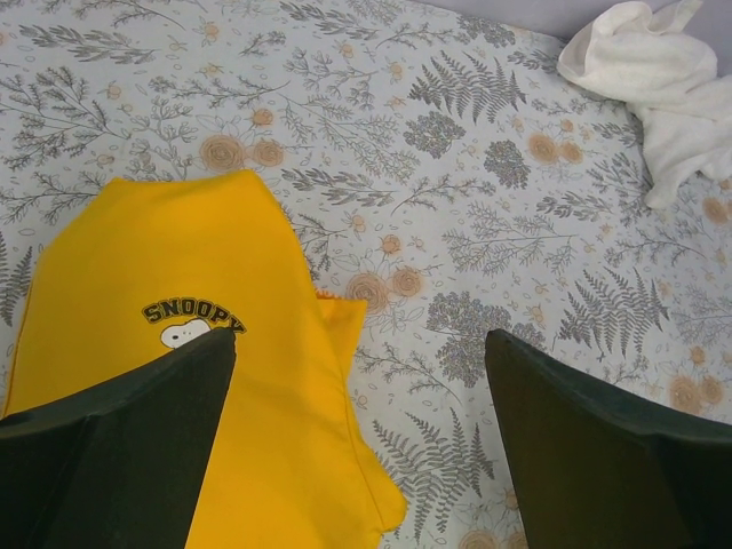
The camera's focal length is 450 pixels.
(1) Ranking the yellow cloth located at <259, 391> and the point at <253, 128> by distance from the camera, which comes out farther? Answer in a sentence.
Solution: Of the yellow cloth located at <259, 391> and the point at <253, 128>, the camera is farther from the point at <253, 128>.
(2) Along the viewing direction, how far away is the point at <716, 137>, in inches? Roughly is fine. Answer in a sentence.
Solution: The distance between the lens and the point at <716, 137> is 22 inches.
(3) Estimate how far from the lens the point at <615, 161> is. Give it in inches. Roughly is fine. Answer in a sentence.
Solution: Seen from the camera, the point at <615, 161> lies at a depth of 22 inches.
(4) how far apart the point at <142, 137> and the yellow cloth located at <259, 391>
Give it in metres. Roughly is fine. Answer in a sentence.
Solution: From the point at <142, 137> to the yellow cloth located at <259, 391> it is 0.26 metres.
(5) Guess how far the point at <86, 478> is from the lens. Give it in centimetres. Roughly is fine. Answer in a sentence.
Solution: Looking through the camera, the point at <86, 478> is about 7 centimetres away.
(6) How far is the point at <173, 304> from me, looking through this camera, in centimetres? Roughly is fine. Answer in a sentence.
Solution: The point at <173, 304> lies at roughly 28 centimetres from the camera.
